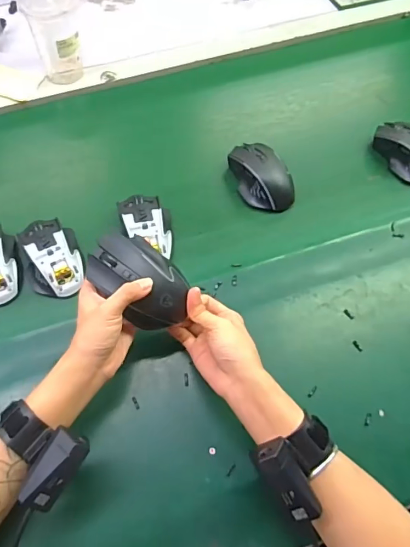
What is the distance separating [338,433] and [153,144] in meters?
0.470

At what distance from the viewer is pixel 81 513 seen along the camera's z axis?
0.417 meters

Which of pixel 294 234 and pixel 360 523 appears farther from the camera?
pixel 294 234

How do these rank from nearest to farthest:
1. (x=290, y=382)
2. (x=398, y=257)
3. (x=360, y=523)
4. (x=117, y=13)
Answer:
1. (x=360, y=523)
2. (x=290, y=382)
3. (x=398, y=257)
4. (x=117, y=13)

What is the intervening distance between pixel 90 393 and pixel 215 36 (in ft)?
2.205

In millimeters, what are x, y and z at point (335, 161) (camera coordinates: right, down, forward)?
(184, -164, 671)

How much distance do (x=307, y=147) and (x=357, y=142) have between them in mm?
80

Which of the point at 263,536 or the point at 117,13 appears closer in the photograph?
the point at 263,536

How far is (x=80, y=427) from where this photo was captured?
1.458 feet

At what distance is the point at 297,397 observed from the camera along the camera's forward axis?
49.1 centimetres

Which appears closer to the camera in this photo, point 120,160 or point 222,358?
point 222,358

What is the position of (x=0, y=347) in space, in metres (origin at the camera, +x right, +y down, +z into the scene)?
(-0.246, 0.089, 0.475)

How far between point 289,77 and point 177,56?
0.635ft

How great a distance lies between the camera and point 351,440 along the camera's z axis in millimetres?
467

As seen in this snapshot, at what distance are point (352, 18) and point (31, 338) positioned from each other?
2.577ft

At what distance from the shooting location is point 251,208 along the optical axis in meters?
0.623

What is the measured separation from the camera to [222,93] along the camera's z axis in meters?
0.713

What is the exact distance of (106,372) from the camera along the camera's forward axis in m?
0.404

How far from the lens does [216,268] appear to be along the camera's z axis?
1.834 ft

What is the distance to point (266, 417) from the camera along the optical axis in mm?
415

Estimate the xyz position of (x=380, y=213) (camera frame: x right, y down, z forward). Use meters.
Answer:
(0.230, -0.081, 0.626)

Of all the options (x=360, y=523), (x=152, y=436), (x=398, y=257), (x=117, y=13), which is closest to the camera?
(x=360, y=523)

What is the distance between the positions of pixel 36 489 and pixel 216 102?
60.7 cm
